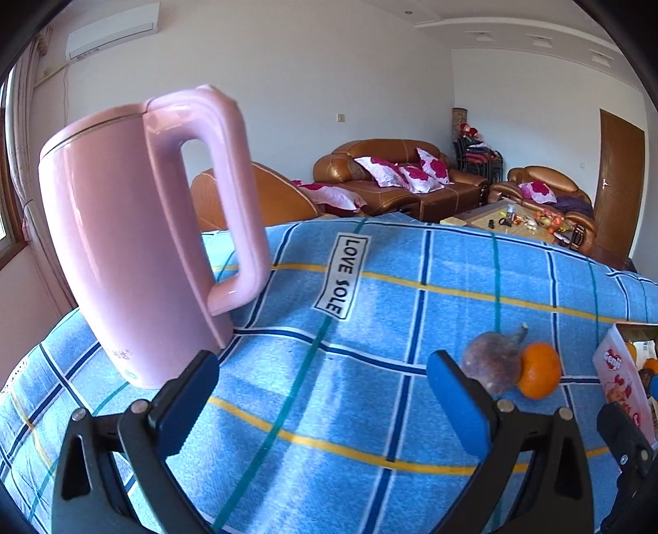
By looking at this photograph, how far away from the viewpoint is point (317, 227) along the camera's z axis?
11.28 inches

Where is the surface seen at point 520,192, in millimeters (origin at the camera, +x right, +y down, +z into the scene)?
(2449, -1093, 2224)

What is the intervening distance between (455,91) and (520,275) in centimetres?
467.7

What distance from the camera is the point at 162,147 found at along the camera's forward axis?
11.8cm

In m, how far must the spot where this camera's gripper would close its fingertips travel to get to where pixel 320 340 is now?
0.073

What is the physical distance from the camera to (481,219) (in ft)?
4.366

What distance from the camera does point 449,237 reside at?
0.795ft

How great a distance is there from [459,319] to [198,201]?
4.623 feet

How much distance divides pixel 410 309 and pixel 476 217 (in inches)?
60.82

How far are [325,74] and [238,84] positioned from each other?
0.895 m

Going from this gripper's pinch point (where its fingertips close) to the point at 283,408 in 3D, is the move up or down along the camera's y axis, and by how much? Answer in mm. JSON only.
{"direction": "down", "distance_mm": 52}

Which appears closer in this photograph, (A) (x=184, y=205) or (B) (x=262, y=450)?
(B) (x=262, y=450)

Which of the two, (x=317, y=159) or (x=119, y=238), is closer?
(x=119, y=238)

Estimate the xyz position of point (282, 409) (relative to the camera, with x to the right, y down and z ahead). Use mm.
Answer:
(-26, 87, 153)

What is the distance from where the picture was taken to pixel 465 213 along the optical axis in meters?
1.435

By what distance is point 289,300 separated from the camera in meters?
0.243

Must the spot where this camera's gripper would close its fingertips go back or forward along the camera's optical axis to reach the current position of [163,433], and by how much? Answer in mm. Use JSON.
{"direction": "back", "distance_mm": 74}

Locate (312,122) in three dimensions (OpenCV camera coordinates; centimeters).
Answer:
(-8.7, -151.7, 206.1)

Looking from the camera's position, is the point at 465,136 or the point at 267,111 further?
the point at 465,136

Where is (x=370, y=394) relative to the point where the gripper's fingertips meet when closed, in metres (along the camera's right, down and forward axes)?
(0.035, 0.045, 0.031)

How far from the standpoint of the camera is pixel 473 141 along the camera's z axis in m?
2.766

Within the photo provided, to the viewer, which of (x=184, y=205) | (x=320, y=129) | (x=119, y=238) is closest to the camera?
(x=119, y=238)

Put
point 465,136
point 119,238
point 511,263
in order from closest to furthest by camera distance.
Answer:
point 119,238 < point 511,263 < point 465,136

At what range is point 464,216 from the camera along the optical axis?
4.536ft

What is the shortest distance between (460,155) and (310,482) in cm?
410.9

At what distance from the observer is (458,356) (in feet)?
0.587

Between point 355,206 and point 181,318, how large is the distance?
3.880 feet
